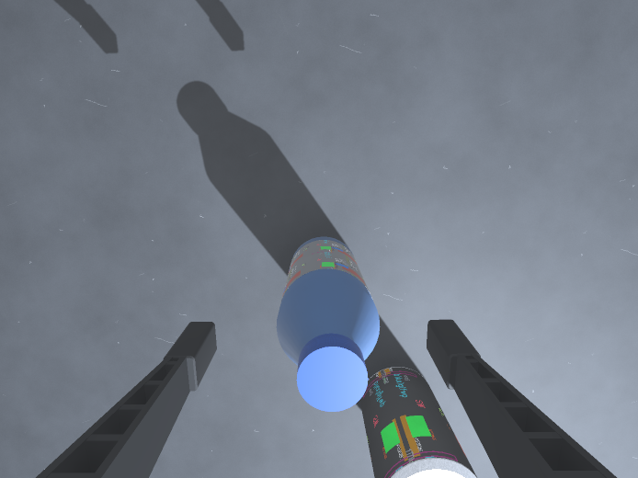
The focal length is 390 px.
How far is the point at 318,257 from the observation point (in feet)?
0.852

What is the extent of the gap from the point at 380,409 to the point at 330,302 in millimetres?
158

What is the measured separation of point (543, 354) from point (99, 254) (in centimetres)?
40.7

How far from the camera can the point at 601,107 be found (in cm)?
32.0

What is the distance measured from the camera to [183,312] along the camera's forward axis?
0.348 metres

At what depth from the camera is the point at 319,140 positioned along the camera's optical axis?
0.322 m

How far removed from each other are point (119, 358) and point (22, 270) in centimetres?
11.4

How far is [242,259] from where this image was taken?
13.39 inches

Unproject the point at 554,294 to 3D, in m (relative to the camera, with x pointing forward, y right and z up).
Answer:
(0.348, 0.209, -0.049)

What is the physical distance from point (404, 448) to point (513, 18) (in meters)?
0.328

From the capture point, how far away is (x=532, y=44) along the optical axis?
31.1 centimetres

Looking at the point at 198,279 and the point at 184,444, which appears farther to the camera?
the point at 184,444

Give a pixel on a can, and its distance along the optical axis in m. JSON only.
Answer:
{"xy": [412, 435], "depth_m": 0.266}

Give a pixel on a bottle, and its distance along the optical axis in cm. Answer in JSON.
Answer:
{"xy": [326, 319], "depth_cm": 18.7}

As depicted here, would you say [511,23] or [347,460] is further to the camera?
[347,460]

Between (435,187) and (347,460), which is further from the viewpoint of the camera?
(347,460)

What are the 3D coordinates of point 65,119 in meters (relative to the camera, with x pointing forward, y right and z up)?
(0.317, -0.206, 0.098)

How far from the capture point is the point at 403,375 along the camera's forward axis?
34.0 centimetres

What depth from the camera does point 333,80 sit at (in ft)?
1.031
